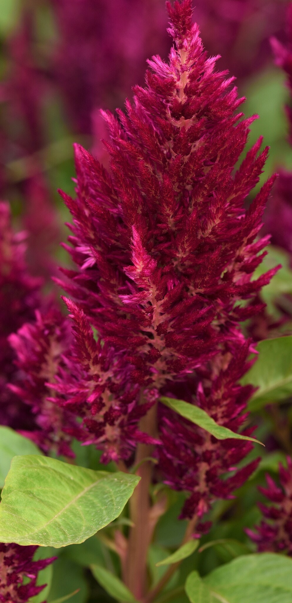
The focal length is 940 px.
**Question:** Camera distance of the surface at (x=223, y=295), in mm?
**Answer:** 338

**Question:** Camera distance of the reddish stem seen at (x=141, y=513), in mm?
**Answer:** 384

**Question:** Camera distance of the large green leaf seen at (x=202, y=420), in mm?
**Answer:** 335

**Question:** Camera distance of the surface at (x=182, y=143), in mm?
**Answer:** 324

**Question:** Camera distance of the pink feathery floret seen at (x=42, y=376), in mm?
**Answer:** 384

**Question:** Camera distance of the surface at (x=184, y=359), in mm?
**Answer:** 336

